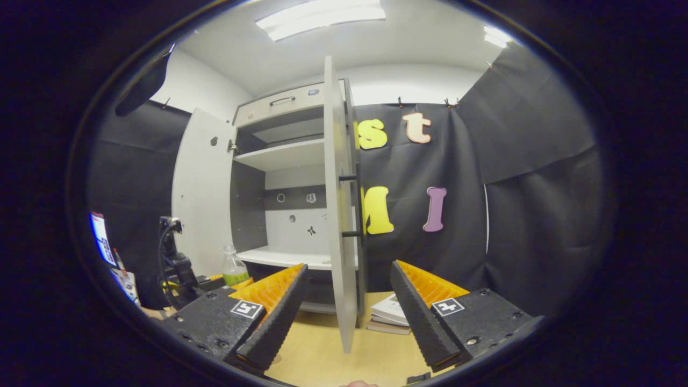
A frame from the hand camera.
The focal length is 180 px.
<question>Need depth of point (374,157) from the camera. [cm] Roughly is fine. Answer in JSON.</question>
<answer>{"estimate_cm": 98}</answer>
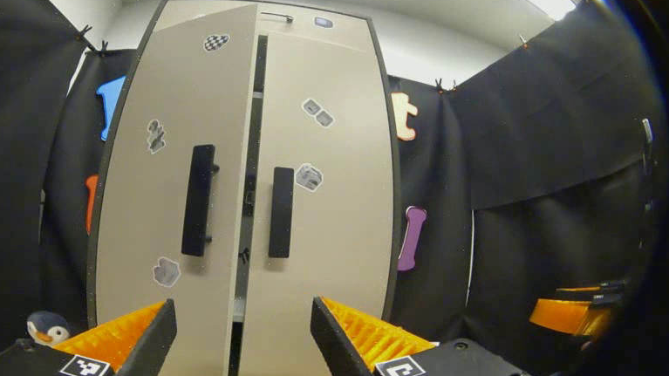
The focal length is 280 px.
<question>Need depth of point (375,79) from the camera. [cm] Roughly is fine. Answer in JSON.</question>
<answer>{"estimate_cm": 52}</answer>
